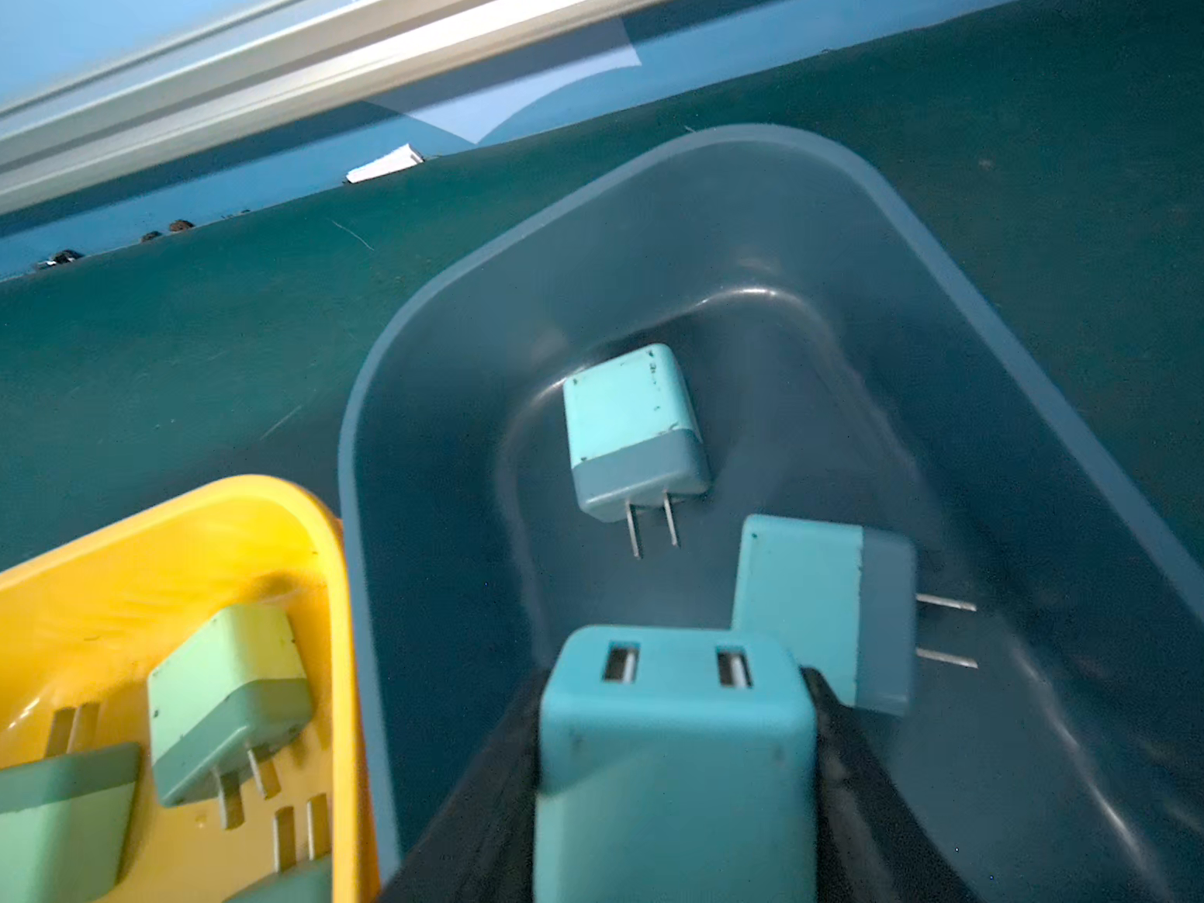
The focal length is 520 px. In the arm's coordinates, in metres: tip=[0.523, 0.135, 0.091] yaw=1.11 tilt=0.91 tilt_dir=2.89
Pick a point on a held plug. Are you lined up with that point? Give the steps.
Held plug: at (676, 721)
Where the gripper would land if lowered vertically: (680, 716)
Offset right in the picture ≈ 0.005 m
Offset up in the picture ≈ 0.001 m
Picture right, in the arm's axes = (cos(yaw), sin(yaw)) = (cos(1.11), sin(1.11)) = (0.445, 0.896)
Picture up, in the arm's axes = (-sin(yaw), cos(yaw)) = (-0.896, 0.445)
Move = offset right · picture right + offset up · picture up = 0.005 · (0.445, 0.896) + 0.001 · (-0.896, 0.445) = (0.001, 0.005) m
Goal = tip + move = (0.523, 0.135) + (0.001, 0.005) = (0.524, 0.140) m
Length of the move = √(0.001² + 0.005²) = 0.005 m
Lined up (within 0.02 m)? 0.005 < 0.02, so yes
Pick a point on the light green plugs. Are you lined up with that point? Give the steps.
Light green plugs: at (229, 698)
Where the gripper would land if lowered vertically: (680, 716)
Offset right in the picture ≈ -0.163 m
Offset up in the picture ≈ -0.003 m
Picture right, in the arm's axes = (cos(yaw), sin(yaw)) = (cos(1.11), sin(1.11)) = (0.445, 0.896)
Picture up, in the arm's axes = (-sin(yaw), cos(yaw)) = (-0.896, 0.445)
Move = offset right · picture right + offset up · picture up = -0.163 · (0.445, 0.896) + (-0.003) · (-0.896, 0.445) = (-0.070, -0.147) m
Goal = tip + move = (0.523, 0.135) + (-0.070, -0.147) = (0.453, -0.012) m
Length of the move = √((-0.070)² + (-0.147)²) = 0.163 m
Lined up (within 0.02 m)? 0.163 ≥ 0.02, so no
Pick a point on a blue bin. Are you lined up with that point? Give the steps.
Blue bin: at (958, 310)
Where the gripper would land if lowered vertically: (680, 716)
Offset right in the picture ≈ 0.062 m
Offset up in the picture ≈ 0.075 m
Picture right, in the arm's axes = (cos(yaw), sin(yaw)) = (cos(1.11), sin(1.11)) = (0.445, 0.896)
Picture up, in the arm's axes = (-sin(yaw), cos(yaw)) = (-0.896, 0.445)
Move = offset right · picture right + offset up · picture up = 0.062 · (0.445, 0.896) + 0.075 · (-0.896, 0.445) = (-0.040, 0.089) m
Goal = tip + move = (0.523, 0.135) + (-0.040, 0.089) = (0.483, 0.224) m
Length of the move = √((-0.040)² + 0.089²) = 0.098 m
Lined up (within 0.02 m)? 0.098 ≥ 0.02, so no
